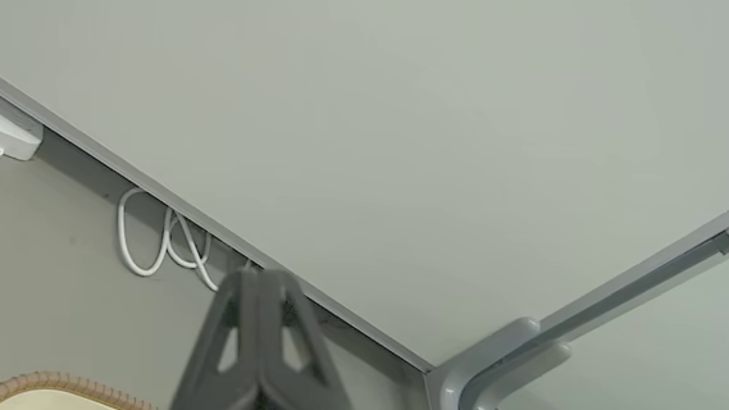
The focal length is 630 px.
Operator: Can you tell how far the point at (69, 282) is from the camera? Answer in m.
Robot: 0.643 metres.
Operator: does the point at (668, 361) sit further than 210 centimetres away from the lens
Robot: No.
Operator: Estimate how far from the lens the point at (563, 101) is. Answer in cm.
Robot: 70.2 centimetres.
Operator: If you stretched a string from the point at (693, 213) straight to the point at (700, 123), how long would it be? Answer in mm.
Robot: 126 millimetres.
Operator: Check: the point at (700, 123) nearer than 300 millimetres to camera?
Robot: No.
